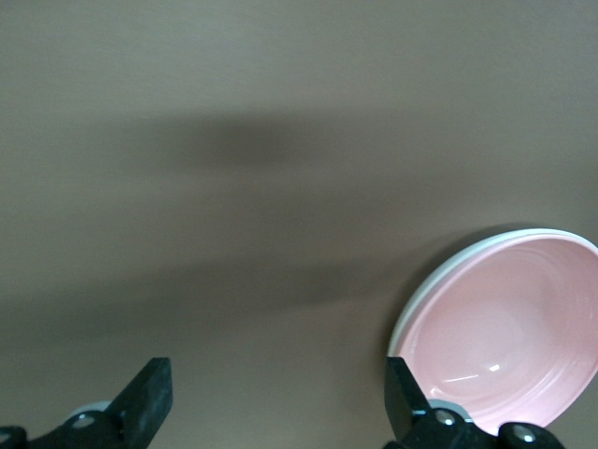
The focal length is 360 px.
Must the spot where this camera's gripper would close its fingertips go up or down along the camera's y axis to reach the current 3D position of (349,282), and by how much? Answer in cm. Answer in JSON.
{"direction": "up", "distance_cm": 2.5}

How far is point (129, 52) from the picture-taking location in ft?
0.590

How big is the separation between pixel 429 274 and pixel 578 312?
0.454 feet

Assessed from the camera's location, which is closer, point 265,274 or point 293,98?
point 293,98

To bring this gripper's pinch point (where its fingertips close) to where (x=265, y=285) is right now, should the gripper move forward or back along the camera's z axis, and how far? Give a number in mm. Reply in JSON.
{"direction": "forward", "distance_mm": 78}

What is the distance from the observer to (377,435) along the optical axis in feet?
1.042

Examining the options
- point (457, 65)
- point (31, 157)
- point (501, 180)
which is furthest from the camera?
point (501, 180)

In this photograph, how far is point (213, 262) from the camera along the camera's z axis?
0.229 meters

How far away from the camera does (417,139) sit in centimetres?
22.8

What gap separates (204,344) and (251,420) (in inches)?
3.25

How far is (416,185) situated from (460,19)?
3.89 inches

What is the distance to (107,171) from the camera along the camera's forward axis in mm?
198

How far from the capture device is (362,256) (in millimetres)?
249

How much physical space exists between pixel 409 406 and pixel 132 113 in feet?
0.611

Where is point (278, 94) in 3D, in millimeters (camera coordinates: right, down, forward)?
(-13, -75, 201)

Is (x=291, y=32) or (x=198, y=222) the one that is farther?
(x=198, y=222)

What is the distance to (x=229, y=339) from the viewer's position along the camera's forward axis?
252 millimetres

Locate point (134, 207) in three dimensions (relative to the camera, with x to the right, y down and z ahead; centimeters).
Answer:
(-9.6, -1.2, 20.7)

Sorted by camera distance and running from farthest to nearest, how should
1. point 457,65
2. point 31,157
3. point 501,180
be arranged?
1. point 501,180
2. point 457,65
3. point 31,157

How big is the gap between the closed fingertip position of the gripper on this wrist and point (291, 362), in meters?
0.112

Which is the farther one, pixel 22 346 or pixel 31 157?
pixel 22 346

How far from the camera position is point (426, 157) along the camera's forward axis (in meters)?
0.233

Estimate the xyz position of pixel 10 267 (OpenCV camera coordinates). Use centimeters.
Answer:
(-16.6, 2.2, 20.5)

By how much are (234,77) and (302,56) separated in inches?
1.53

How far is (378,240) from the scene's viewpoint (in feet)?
0.813

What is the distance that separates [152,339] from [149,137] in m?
0.131

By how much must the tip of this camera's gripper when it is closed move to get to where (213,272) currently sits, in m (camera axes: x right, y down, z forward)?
(-0.046, -0.034, 0.067)
